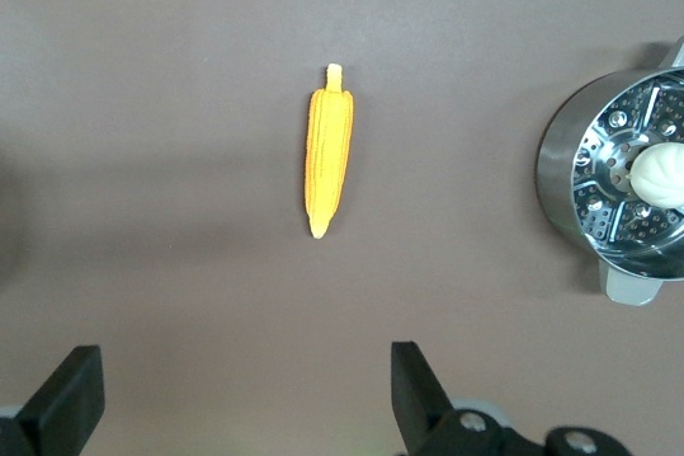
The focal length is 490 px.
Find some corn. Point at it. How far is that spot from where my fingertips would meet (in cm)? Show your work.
Where the fingertips would meet: at (248, 349), depth ≈ 16.4 cm
Corn: at (326, 140), depth ≈ 57.5 cm
Forward = object depth - fingertip depth = 57.5 - 16.4 = 41.1 cm
Right of the fingertips ≈ 6.4 cm
Down from the fingertips ≈ -9.5 cm
Straight-line distance = √(forward² + right² + down²) = √(41.1² + 6.4² + (-9.5)²) = 42.7 cm
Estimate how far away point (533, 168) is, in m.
0.607
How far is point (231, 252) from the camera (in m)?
0.636
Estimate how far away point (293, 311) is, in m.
0.650
